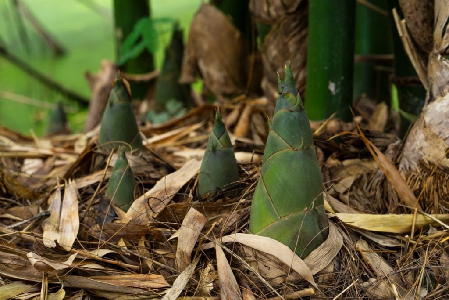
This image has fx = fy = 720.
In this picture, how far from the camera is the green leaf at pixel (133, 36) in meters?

1.92 meters

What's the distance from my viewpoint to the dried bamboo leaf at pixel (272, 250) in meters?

1.04 meters

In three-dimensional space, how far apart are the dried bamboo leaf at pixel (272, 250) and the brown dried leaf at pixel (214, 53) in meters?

0.88 meters

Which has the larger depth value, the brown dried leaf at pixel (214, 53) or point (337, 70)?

the brown dried leaf at pixel (214, 53)

